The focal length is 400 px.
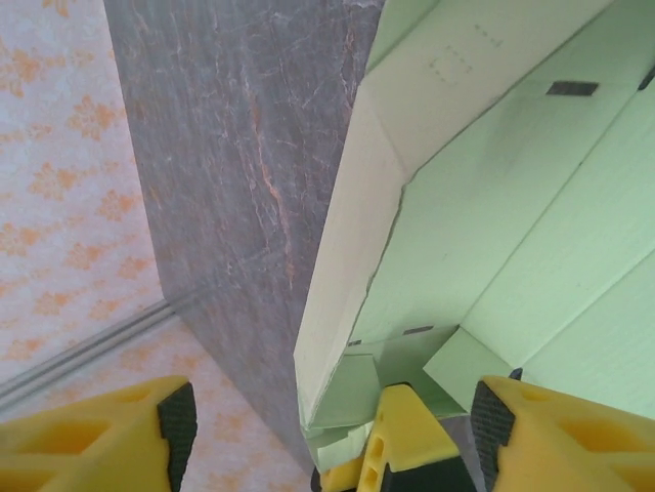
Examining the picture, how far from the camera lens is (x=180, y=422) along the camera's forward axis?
0.086 meters

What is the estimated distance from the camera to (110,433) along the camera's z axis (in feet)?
0.217

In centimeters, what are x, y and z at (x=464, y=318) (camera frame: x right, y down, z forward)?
(7.6, 4.3, 22.9)

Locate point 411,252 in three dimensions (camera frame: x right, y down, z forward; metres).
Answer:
(0.033, 0.004, 0.167)

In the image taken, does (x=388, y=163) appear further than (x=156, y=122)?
No

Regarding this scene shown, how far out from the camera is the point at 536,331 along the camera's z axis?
199 mm

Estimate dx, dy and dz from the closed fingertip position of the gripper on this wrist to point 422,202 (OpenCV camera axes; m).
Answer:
(0.032, -0.050, 0.052)

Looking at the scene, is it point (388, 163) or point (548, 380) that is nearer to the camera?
point (388, 163)

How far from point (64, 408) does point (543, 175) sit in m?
0.165

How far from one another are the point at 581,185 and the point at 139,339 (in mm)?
789

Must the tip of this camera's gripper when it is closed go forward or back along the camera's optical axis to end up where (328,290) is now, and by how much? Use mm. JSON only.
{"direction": "forward", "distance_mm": 48}

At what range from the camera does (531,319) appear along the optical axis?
0.198m

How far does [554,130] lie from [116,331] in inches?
31.18

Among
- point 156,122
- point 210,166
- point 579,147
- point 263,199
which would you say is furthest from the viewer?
point 156,122

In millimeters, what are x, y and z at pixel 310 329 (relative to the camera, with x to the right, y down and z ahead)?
(-9, 36, 165)

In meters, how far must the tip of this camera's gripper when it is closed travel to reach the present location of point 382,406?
0.104

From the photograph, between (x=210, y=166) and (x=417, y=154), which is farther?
(x=210, y=166)

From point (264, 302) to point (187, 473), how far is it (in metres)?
0.393

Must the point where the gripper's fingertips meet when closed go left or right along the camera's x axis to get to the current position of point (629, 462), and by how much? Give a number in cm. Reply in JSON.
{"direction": "right", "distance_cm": 4.3}

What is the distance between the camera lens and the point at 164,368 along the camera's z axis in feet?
2.429

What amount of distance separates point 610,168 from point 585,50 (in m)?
0.051

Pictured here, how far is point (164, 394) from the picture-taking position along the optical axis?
0.080 metres

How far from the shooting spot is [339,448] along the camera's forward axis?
7.49 inches

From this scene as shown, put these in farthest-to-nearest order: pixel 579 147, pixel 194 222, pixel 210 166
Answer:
pixel 194 222 > pixel 210 166 > pixel 579 147

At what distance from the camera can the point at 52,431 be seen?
0.069 metres

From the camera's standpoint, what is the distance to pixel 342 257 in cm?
12.5

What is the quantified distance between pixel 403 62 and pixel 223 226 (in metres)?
0.356
